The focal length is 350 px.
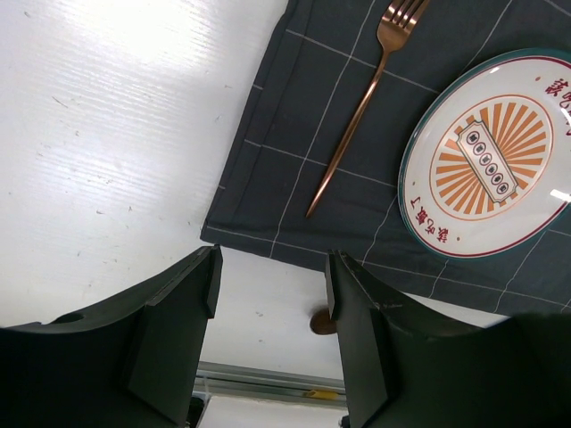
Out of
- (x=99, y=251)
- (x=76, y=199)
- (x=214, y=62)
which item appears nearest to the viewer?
(x=214, y=62)

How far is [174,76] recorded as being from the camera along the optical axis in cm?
26.2

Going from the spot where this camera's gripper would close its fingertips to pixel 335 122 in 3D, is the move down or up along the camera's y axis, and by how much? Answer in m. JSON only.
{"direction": "up", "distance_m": 0.096}

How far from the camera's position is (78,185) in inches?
11.40

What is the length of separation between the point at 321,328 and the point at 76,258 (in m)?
0.261

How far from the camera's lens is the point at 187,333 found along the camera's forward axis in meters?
0.114

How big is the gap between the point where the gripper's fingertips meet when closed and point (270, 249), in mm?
188

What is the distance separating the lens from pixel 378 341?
0.240 ft

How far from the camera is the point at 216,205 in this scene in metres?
0.310

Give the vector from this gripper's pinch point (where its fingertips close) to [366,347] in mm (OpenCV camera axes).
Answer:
(26, 15, -65)

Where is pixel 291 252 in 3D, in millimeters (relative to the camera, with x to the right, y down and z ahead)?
(6, 35, 344)

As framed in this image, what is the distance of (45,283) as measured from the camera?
32.7 cm

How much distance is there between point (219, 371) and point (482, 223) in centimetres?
33.9

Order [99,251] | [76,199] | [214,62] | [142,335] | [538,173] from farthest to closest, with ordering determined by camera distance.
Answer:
[538,173] > [99,251] > [76,199] > [214,62] > [142,335]

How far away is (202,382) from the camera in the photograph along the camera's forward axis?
421 mm

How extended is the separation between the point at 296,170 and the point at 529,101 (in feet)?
0.706

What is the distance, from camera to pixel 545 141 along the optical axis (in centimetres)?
32.9

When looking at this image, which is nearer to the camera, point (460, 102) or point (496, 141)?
point (460, 102)

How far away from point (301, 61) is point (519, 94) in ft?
0.641

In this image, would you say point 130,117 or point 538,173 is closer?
point 130,117

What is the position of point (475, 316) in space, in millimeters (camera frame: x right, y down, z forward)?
(237, 125, 435)

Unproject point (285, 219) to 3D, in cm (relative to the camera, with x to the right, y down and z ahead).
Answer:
(0.0, 0.2, 33.0)

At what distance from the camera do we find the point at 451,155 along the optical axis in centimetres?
32.3

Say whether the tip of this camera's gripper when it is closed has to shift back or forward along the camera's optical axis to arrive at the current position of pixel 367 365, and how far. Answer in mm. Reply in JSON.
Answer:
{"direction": "back", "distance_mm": 66}

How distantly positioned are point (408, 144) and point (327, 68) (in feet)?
0.303

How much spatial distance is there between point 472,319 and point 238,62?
1.327ft
